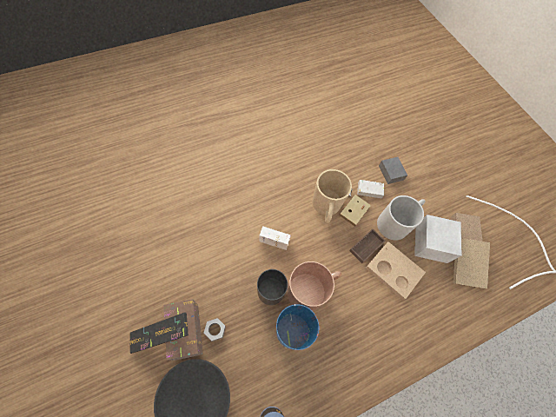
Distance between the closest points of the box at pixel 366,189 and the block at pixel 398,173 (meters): 0.018 meters
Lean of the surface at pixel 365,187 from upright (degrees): 89°
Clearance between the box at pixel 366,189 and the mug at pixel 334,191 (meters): 0.047 meters
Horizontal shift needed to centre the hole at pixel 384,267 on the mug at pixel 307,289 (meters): 0.188 meters
